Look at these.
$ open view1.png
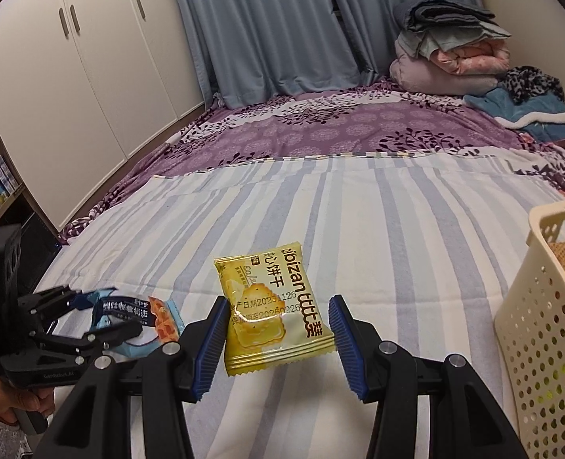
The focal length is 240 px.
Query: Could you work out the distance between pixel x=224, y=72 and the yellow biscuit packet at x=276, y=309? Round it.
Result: approx. 154 centimeters
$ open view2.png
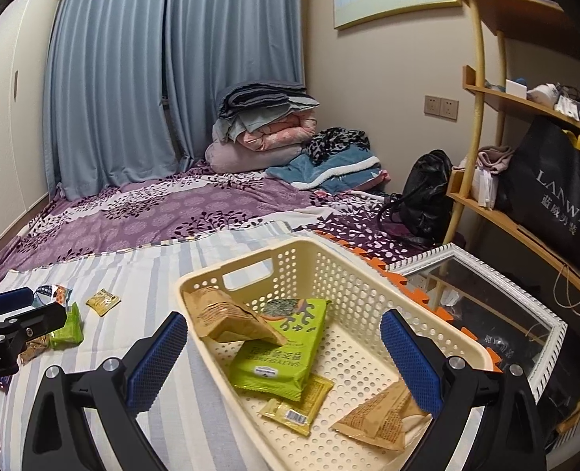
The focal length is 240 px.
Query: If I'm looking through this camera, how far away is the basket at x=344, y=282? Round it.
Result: approx. 29 centimeters
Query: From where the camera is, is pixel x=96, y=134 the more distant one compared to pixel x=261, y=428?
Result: yes
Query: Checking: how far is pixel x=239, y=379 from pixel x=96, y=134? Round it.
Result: approx. 163 centimeters
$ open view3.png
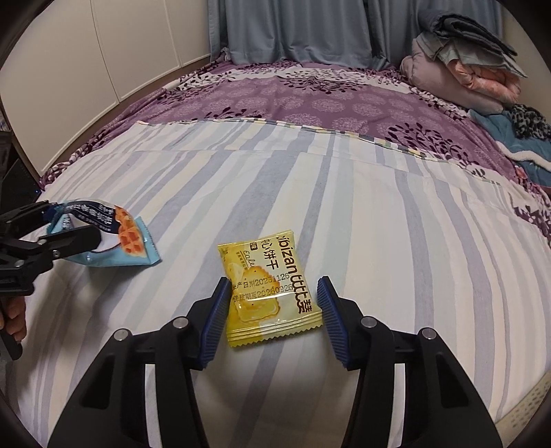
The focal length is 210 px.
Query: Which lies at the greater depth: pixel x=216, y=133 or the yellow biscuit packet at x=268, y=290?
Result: pixel x=216, y=133
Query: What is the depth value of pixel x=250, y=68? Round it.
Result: approx. 90 centimeters
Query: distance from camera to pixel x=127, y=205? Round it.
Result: approx. 22 centimeters
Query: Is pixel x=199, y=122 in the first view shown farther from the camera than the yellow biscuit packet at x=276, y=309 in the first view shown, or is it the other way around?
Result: pixel x=199, y=122 in the first view shown
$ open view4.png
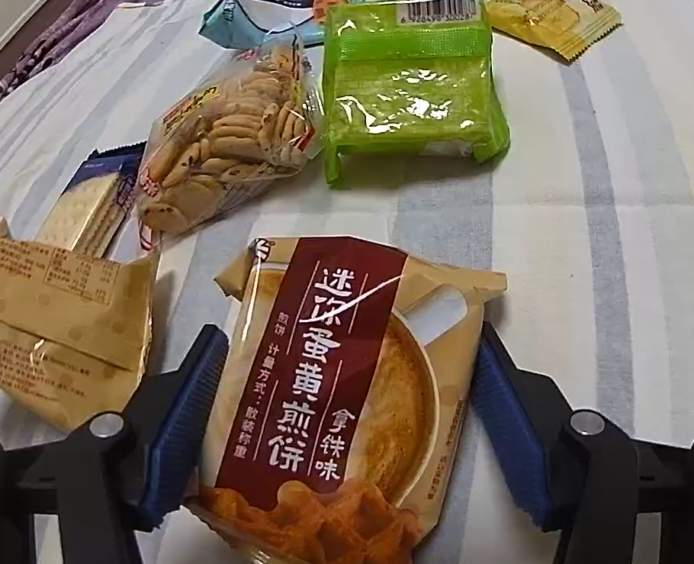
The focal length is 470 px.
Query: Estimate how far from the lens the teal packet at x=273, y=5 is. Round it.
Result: approx. 26 centimeters
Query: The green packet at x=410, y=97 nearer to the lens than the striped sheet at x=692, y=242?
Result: no
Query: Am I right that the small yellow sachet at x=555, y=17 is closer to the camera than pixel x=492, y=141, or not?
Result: no
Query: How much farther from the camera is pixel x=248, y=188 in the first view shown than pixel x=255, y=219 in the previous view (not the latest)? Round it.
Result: 27 centimeters
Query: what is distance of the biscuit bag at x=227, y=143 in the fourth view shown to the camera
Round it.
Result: approx. 17 centimeters
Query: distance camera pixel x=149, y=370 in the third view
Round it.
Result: approx. 10 centimeters
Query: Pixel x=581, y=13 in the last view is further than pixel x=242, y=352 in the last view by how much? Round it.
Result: approx. 7 centimeters
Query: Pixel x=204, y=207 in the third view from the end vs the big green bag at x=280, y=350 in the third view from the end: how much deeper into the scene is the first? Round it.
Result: approx. 71 centimeters
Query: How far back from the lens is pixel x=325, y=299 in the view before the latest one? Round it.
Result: approx. 10 centimeters
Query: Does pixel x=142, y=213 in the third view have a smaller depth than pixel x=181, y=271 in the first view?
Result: yes
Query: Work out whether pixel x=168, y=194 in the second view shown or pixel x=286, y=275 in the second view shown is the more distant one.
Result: pixel x=168, y=194 in the second view shown
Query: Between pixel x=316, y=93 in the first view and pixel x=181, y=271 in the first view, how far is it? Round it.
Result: approx. 126 centimeters
